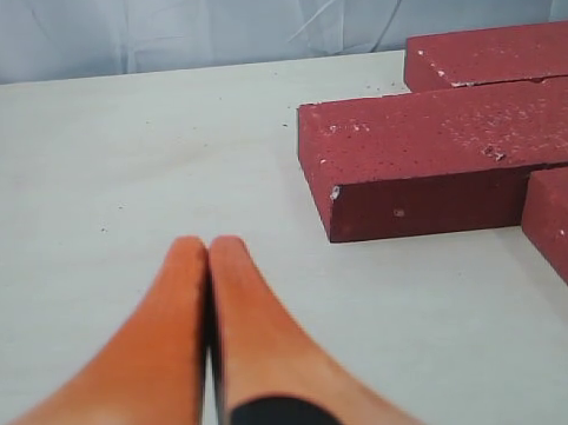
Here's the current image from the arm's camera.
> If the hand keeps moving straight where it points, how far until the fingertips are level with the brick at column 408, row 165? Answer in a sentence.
Counting only the direction the gripper points, the brick at column 408, row 165 is ahead of the jaw tips by 26.2 cm.
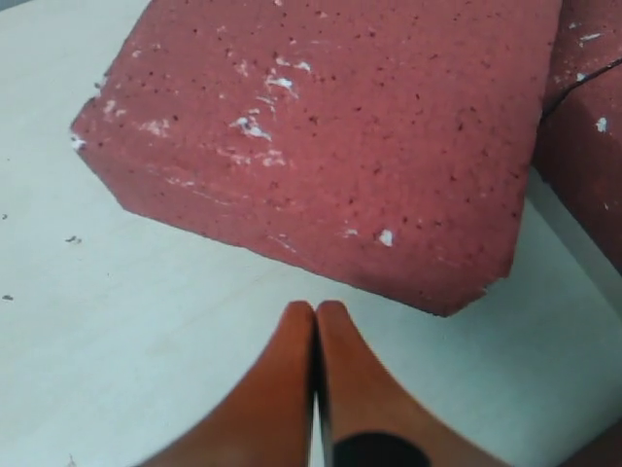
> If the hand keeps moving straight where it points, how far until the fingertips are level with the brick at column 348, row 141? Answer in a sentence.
Counting only the direction the gripper points, the brick at column 348, row 141 is ahead of the jaw tips by 2.9 cm.
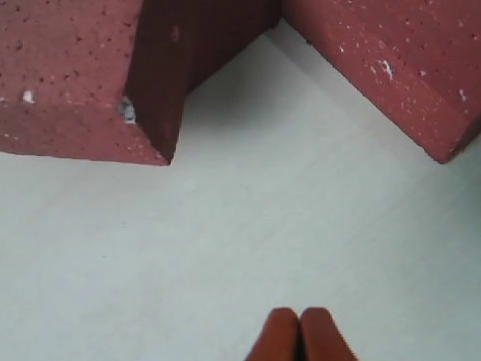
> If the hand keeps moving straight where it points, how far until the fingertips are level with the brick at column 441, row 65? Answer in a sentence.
Counting only the direction the gripper points, the brick at column 441, row 65 is ahead of the jaw tips by 11.3 cm.
